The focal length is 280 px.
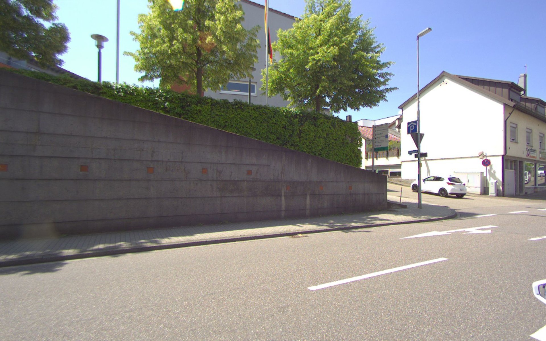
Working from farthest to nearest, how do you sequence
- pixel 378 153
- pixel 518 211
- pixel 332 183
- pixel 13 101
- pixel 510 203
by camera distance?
pixel 378 153 > pixel 510 203 > pixel 518 211 > pixel 332 183 > pixel 13 101

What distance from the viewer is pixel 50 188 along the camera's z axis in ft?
21.7

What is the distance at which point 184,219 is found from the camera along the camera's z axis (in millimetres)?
8120

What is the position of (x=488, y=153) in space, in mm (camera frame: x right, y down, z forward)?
(17216, -1453, 22579)

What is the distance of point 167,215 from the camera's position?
790cm

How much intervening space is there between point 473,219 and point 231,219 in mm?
8772

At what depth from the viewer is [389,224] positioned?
9.08 m

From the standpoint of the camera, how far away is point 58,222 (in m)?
6.67

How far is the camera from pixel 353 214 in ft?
34.8

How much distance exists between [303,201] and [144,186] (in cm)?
532

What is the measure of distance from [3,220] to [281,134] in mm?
9243

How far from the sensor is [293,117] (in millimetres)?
12565

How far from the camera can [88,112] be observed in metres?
6.99

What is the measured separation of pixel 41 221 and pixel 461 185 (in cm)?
2213

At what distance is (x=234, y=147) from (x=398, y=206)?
825 centimetres

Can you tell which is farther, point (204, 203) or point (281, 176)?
point (281, 176)

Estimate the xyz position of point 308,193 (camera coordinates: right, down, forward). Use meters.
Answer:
(1.25, 0.73, 10.39)

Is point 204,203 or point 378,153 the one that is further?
point 378,153

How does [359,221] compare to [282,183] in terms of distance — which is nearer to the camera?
[359,221]

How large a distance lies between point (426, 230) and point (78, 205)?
30.2 ft

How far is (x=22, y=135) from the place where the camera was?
20.9 feet

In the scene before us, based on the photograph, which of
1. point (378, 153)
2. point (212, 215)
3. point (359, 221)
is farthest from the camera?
point (378, 153)

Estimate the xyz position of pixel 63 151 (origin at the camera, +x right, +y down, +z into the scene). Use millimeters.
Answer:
(-5097, -477, 6739)
